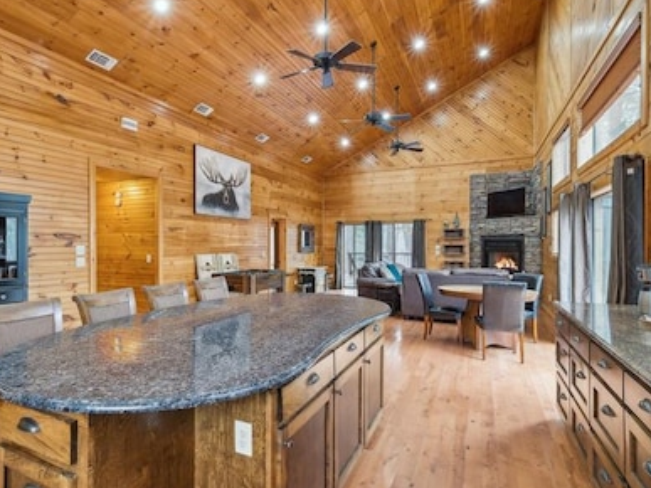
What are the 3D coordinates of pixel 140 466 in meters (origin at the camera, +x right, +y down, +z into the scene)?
(-0.63, 0.74, 1.34)

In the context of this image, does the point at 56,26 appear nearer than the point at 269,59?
Yes

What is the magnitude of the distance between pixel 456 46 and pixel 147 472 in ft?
27.7

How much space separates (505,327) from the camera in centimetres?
499

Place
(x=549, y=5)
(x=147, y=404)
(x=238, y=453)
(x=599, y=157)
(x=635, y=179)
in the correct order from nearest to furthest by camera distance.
1. (x=147, y=404)
2. (x=238, y=453)
3. (x=635, y=179)
4. (x=599, y=157)
5. (x=549, y=5)

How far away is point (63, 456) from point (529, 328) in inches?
275

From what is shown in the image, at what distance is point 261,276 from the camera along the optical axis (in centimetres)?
747

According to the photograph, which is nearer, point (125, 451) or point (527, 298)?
point (125, 451)

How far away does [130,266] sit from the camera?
6.01m

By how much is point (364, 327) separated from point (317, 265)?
896 centimetres

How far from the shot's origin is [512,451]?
2.95 meters

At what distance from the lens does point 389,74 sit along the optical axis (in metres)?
7.79

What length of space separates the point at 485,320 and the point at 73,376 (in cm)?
464

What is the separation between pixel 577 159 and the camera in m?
5.43

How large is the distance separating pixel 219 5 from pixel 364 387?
4.24 m

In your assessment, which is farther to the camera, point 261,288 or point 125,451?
point 261,288

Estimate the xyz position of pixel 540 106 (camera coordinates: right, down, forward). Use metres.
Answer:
(4.12, -2.70, 8.49)

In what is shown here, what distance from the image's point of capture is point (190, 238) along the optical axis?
21.4ft

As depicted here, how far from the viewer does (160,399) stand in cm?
113

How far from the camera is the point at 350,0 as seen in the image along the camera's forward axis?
17.2ft

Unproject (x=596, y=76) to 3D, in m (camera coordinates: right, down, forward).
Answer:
(2.69, -1.71, 4.45)

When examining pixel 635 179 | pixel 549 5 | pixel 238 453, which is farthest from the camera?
pixel 549 5

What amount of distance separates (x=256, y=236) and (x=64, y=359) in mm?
7082
